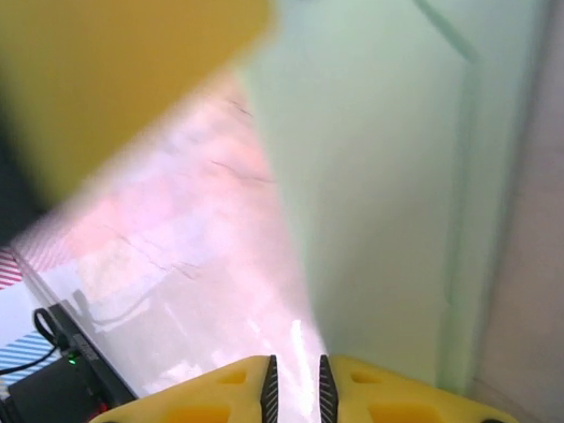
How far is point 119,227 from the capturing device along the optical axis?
184 mm

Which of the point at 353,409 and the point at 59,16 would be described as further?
the point at 353,409

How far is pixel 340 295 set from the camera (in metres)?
0.090

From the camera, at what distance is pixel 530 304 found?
58 millimetres

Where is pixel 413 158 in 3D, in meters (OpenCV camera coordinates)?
(0.020, -0.008, 0.064)

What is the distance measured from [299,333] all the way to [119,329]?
0.193 meters

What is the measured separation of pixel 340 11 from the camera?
64 mm

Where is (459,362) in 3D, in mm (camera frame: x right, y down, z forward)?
(31, 26, 72)

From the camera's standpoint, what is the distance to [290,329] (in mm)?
110

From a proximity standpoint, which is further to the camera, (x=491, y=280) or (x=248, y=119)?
(x=248, y=119)

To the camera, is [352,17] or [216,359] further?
[216,359]

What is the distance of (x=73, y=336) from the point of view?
0.389 metres

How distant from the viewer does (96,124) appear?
1.43 inches

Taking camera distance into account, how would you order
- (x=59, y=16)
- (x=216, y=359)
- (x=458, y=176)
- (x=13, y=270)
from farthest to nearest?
(x=13, y=270) > (x=216, y=359) > (x=458, y=176) > (x=59, y=16)

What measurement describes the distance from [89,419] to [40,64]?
1.322ft

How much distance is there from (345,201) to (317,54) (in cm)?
2.6

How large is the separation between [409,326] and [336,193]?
28 mm

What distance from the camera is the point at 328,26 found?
2.63 inches

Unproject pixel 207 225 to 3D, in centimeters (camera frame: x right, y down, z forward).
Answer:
(-2.1, 0.4, 12.3)

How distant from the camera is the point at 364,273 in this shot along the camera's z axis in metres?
0.081

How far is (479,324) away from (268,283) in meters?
0.056

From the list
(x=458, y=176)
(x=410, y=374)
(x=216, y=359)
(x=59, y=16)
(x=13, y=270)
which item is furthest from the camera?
(x=13, y=270)

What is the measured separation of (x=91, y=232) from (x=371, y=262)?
0.612 feet
